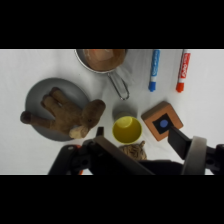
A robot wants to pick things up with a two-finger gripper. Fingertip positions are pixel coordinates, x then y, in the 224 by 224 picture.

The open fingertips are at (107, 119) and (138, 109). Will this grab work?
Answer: No

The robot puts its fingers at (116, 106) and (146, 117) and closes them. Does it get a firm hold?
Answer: No

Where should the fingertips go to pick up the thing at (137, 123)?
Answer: [[111, 130], [141, 122]]

